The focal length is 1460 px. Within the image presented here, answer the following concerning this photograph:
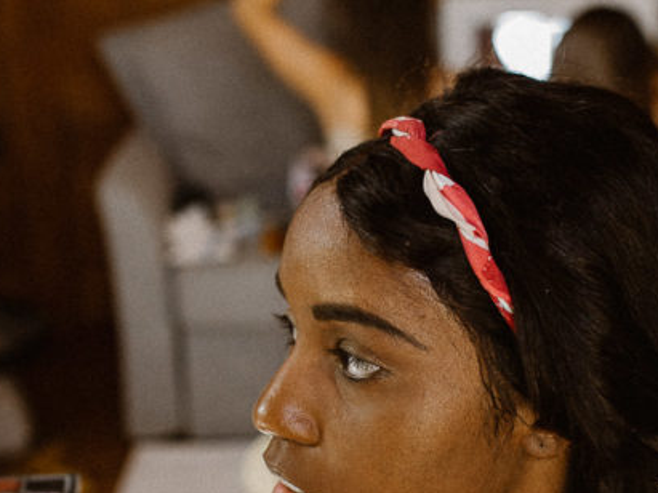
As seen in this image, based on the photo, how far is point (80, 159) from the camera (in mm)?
4147

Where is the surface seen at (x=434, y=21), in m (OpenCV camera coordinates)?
(0.24, -0.52, 3.42)

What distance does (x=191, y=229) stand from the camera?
326 centimetres

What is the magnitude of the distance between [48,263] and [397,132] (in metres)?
3.44

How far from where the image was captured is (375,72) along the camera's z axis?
9.90 feet

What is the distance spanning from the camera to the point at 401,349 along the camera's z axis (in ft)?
2.69

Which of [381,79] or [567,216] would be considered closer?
[567,216]

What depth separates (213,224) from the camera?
3362mm

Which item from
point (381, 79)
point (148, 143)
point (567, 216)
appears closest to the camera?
point (567, 216)

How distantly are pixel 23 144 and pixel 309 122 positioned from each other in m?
0.95

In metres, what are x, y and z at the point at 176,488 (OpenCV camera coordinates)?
(-0.33, 0.52, 3.12)

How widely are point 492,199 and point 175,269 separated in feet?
8.14

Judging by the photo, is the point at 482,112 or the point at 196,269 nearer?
the point at 482,112

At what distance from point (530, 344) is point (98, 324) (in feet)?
11.5

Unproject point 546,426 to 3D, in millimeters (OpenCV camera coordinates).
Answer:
(128, 106, 850)

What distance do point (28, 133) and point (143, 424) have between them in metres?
1.15

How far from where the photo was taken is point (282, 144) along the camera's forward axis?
3.62 meters

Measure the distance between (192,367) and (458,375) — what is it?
252cm

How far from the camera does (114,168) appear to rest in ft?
11.1

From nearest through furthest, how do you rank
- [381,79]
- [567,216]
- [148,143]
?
[567,216]
[381,79]
[148,143]

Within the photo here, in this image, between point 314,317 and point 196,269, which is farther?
point 196,269

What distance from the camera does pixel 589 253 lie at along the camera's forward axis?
81cm

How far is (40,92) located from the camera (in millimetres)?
4110
